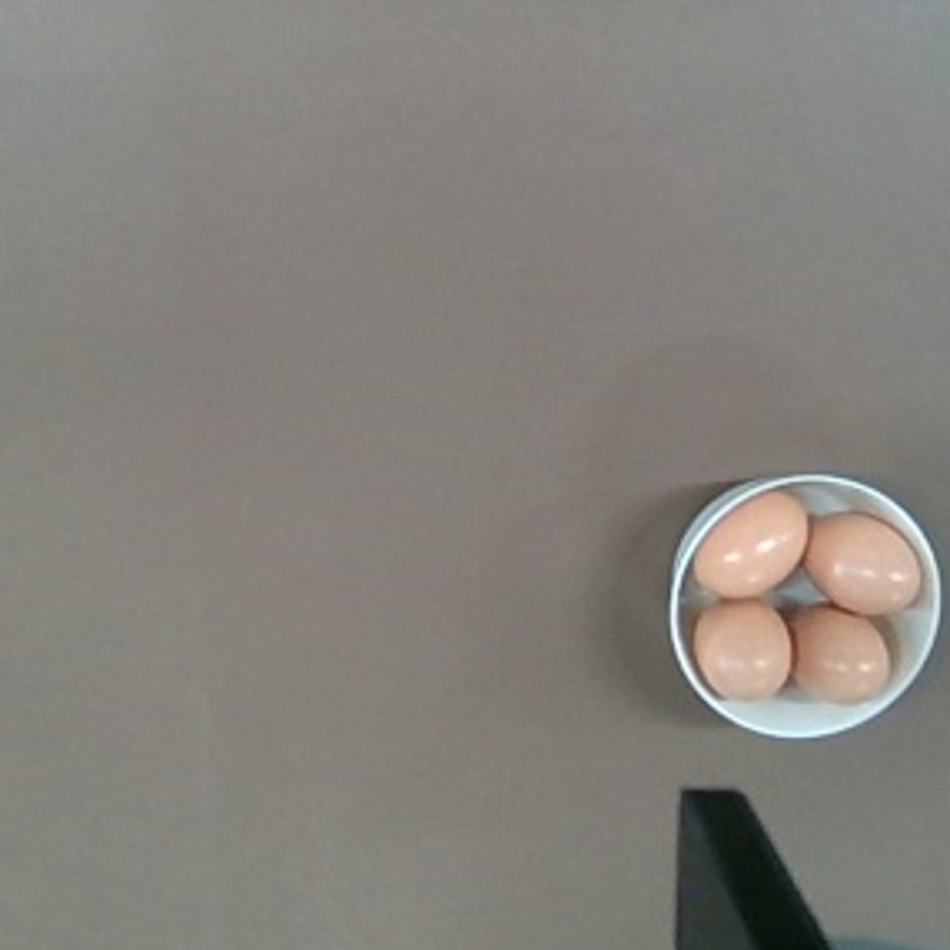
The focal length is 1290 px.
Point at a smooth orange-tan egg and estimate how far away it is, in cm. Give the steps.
Pixel: (739, 639)
Edges: (695, 651), (792, 651)
Size in pixels = 792 − 695 = 97 px
Physical size ≈ 4.2 cm
Distance = focal length × physical size / size in pixels = 1290 × 4.2 / 97 = 55.9 cm
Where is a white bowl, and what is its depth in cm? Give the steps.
Pixel: (782, 715)
Edges: (669, 606), (938, 606)
Size in pixels = 938 − 669 = 269 px
Physical size ≈ 12.2 cm
Distance = focal length × physical size / size in pixels = 1290 × 12.2 / 269 = 58.5 cm
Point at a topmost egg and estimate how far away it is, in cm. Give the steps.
Pixel: (755, 543)
Edges: (710, 590), (796, 503)
Size in pixels = √((796 − 710)² + (590 − 503)²) = 122 px
Physical size ≈ 5.4 cm
Distance = focal length × physical size / size in pixels = 1290 × 5.4 / 122 = 57.1 cm
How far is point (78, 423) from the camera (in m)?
0.588
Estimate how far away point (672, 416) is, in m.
0.594
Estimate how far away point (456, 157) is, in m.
0.575
